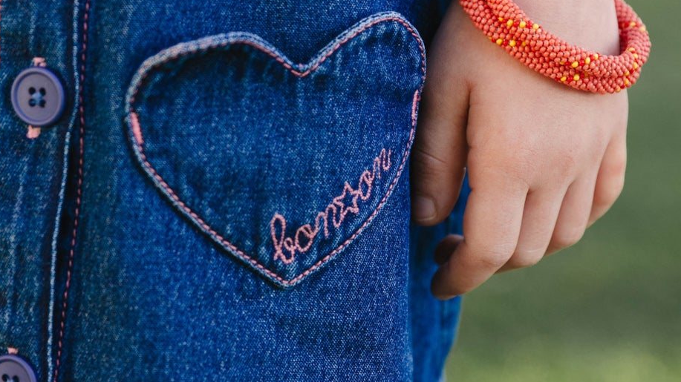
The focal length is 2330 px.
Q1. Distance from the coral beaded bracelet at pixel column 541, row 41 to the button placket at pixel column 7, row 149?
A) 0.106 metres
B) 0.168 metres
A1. B) 0.168 metres

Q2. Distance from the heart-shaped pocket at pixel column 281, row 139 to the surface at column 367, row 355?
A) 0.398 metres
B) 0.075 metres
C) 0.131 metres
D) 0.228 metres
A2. B) 0.075 metres

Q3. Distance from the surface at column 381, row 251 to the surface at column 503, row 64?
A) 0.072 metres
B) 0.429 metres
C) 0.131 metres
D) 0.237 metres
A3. A) 0.072 metres

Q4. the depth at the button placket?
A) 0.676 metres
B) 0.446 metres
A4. A) 0.676 metres

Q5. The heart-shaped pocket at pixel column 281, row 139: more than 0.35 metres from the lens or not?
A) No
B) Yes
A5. B) Yes

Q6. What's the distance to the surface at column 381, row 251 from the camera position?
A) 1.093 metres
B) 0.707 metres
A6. B) 0.707 metres

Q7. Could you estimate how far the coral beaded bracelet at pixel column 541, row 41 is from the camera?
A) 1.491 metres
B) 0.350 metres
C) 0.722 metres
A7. C) 0.722 metres

